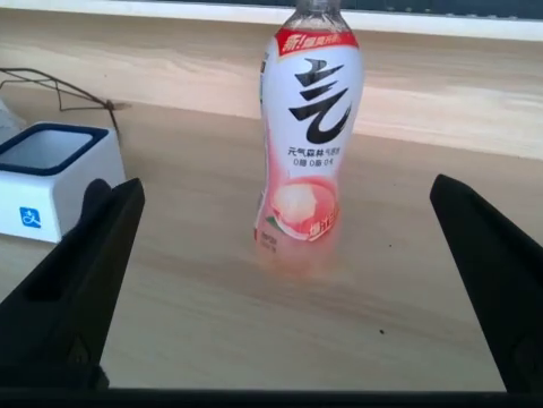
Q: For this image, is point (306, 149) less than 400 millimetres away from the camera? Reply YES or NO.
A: YES.
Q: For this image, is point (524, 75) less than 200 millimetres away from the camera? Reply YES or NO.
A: NO.
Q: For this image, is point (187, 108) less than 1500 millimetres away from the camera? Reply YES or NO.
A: YES.
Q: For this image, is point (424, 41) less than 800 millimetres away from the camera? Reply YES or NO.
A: YES.
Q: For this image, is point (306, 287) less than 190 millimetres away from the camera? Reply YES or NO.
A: NO.
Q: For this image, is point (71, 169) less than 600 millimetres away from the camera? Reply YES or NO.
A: YES.
